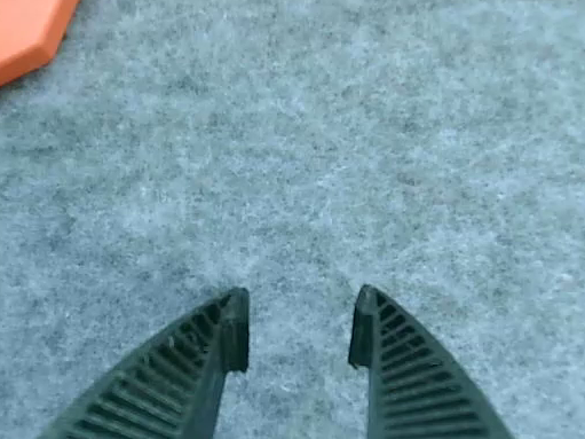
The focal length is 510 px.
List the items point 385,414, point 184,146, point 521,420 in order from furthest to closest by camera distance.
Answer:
point 184,146 → point 521,420 → point 385,414

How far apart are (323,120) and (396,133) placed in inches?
0.89

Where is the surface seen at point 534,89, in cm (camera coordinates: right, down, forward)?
(7.4, -4.0, 15.9)

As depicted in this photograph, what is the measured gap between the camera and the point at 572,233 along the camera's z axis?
14.9 cm

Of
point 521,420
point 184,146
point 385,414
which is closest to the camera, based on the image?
point 385,414

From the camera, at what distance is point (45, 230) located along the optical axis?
154 mm

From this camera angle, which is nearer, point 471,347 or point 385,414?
point 385,414

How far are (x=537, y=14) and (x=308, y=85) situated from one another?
0.077 m

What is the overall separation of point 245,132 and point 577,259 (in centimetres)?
10.2

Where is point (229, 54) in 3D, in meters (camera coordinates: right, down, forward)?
(-0.020, -0.053, 0.166)

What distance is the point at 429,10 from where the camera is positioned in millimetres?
168

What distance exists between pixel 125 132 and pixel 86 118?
0.014m

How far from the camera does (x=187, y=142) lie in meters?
0.159

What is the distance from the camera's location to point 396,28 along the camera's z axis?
0.546 ft

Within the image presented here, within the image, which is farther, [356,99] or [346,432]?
[356,99]

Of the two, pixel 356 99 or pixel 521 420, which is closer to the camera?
pixel 521 420

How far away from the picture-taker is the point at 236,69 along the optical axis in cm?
16.4

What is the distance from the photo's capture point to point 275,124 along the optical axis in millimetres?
160

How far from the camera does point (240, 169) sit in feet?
0.513

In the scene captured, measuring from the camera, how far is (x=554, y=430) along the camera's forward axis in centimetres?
13.7

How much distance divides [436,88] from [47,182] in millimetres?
124

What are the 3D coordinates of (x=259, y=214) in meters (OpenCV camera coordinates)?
(-0.010, -0.001, 0.153)

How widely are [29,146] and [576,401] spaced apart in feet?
0.569
